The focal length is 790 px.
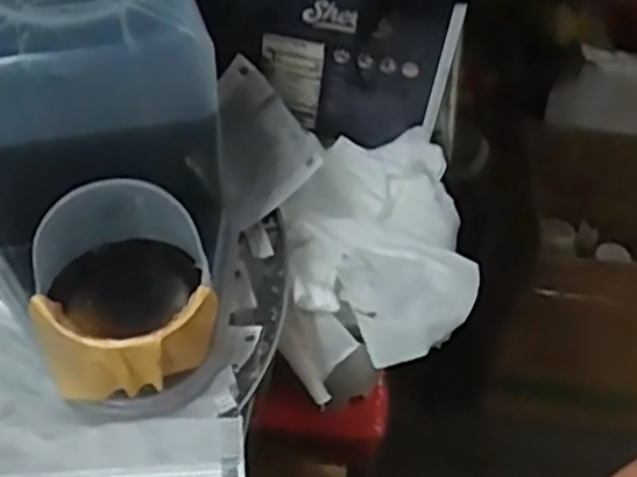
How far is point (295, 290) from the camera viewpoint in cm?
49.3

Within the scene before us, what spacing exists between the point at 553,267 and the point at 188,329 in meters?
0.704

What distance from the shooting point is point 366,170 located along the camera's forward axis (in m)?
0.589

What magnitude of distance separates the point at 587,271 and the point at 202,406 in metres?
0.711

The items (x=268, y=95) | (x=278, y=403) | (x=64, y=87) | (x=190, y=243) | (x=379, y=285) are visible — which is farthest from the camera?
(x=278, y=403)

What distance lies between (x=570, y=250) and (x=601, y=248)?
1.97 inches

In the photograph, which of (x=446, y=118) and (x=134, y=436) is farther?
(x=446, y=118)

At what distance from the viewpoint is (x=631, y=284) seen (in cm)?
101.0

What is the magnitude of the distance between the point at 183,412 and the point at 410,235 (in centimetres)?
21.1

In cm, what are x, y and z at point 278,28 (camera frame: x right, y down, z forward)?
(-2.8, -15.1, 56.4)

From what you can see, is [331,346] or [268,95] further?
[268,95]

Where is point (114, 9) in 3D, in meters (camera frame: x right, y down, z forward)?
(-0.104, -0.117, 0.406)

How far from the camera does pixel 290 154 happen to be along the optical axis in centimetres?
53.1

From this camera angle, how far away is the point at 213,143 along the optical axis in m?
0.437

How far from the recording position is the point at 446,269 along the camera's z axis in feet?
1.723

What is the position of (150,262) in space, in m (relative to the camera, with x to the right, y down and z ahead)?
(-0.094, 0.013, 0.445)

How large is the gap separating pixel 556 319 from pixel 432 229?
0.585 meters

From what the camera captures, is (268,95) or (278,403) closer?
(268,95)

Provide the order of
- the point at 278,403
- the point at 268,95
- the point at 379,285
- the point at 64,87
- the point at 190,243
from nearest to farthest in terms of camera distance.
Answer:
the point at 64,87
the point at 190,243
the point at 379,285
the point at 268,95
the point at 278,403

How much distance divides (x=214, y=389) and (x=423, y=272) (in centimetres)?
17.1

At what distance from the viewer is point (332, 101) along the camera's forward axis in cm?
59.8

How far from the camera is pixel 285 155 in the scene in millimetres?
535

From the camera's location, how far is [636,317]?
1.065m
